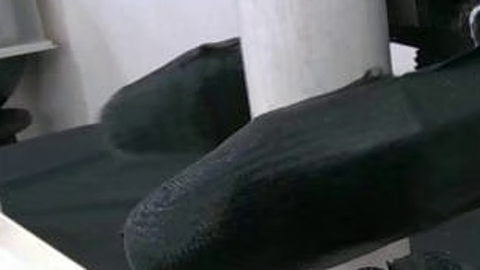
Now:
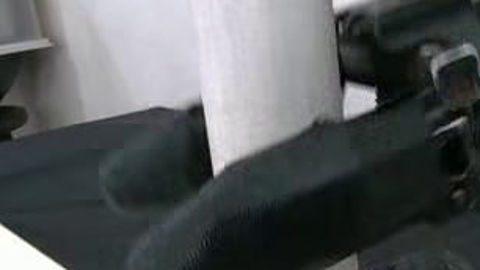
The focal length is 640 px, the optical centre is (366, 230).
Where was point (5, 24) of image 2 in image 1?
[8, 26]
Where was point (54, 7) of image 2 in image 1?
[57, 9]
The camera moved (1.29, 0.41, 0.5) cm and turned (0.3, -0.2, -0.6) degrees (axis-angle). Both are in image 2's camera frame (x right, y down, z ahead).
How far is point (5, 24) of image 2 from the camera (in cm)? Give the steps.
Match in image 1: (8, 26)
Lens distortion: too large to triangulate
Depth by eye ≈ 100.5 cm
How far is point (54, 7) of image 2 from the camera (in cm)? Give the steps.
Match in image 1: (57, 9)
Lens distortion: too large to triangulate
Depth by eye ≈ 100.4 cm
